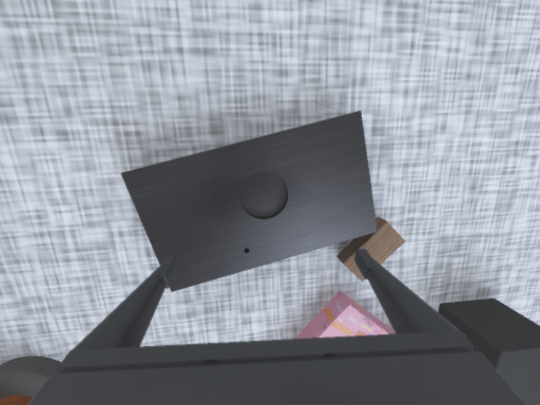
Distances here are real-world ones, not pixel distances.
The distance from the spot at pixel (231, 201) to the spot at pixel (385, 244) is 0.160 m.
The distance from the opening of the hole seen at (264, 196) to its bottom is 0.006 m.
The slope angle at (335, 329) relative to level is 1 degree.
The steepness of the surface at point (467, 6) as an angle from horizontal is 0 degrees.
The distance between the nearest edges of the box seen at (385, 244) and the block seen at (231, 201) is 0.008 m.
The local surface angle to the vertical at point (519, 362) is 90 degrees.
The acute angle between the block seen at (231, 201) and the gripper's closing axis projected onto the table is 13 degrees.
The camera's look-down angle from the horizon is 74 degrees.
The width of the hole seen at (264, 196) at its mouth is 0.041 m.
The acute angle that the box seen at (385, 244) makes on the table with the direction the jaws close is 44 degrees.
